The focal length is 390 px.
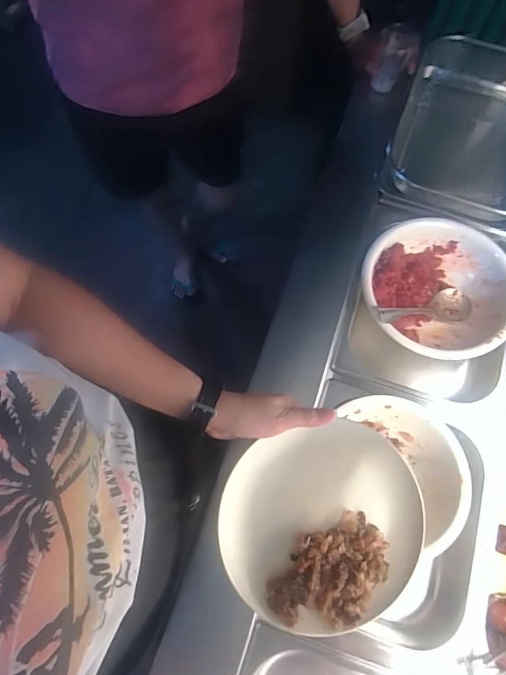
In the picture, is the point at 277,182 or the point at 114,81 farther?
the point at 277,182

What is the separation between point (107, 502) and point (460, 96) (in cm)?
96.9

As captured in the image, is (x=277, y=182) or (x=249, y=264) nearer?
(x=249, y=264)

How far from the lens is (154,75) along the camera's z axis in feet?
2.50

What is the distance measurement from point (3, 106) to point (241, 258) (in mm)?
1198

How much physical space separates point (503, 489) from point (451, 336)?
251 millimetres

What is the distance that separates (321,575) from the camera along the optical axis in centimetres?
40.7

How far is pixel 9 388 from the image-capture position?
20.3cm

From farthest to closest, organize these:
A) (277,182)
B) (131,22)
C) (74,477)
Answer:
(277,182) > (131,22) > (74,477)

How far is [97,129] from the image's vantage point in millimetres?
1500

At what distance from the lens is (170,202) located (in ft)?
5.22

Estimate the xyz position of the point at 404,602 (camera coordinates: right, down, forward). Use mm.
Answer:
(215, 379, 539)

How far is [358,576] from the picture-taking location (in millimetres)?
401

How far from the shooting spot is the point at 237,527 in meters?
0.41

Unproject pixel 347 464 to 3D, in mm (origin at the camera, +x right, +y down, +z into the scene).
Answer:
(106, 145, 436)

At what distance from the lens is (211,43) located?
764 mm

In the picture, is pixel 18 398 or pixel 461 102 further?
pixel 461 102

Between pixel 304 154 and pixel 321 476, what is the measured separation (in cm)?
167.7

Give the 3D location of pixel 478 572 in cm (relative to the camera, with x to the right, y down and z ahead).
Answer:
(31.7, 33.3, 53.7)

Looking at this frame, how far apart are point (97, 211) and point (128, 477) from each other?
5.419ft

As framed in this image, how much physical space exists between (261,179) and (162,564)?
5.859 feet

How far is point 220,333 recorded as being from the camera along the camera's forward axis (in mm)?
1671

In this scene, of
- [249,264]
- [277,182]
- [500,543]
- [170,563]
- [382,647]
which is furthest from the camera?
[277,182]
